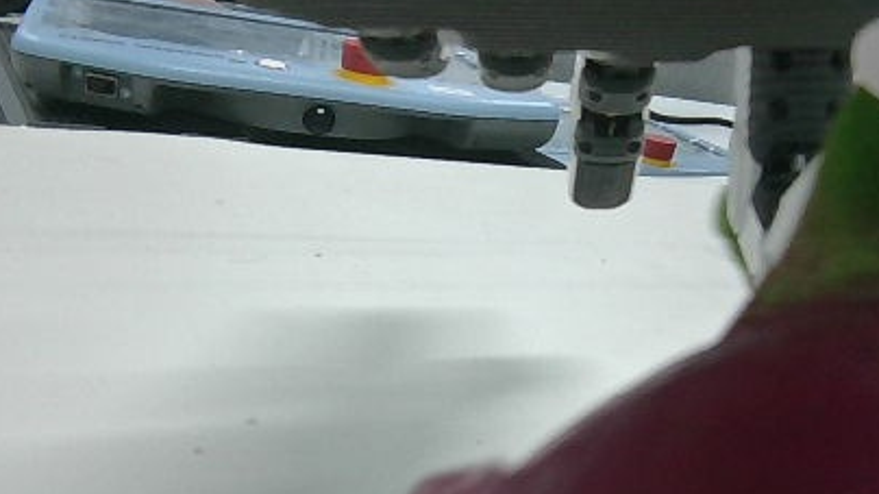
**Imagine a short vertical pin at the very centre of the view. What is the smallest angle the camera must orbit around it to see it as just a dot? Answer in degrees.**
70

